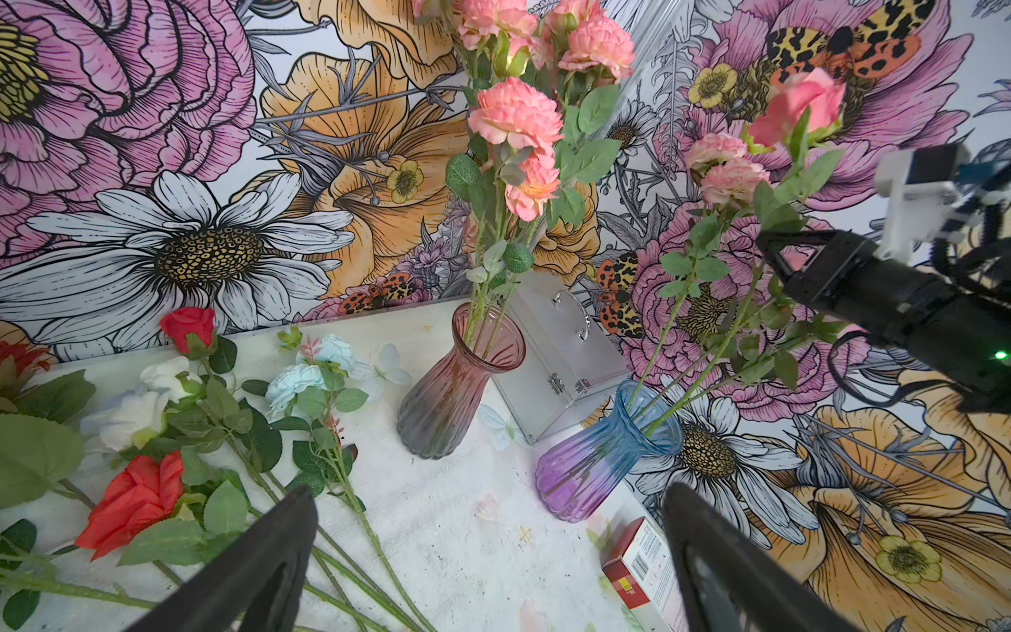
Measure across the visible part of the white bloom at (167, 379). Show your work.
Actual size ~ 4.5 cm
Edges: (161, 362), (175, 400)
Size in the image = sqrt((175 - 161)**2 + (400 - 362)**2) = 40 px
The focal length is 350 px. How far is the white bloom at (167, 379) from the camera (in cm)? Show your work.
Distance = focal length * actual size / size in the image = 350 * 4.5 / 40 = 39.4 cm
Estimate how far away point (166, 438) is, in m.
0.36
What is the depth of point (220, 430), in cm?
40.1
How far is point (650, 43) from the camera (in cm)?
60.2
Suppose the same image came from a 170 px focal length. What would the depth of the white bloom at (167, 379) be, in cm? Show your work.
Distance = focal length * actual size / size in the image = 170 * 4.5 / 40 = 19.1 cm
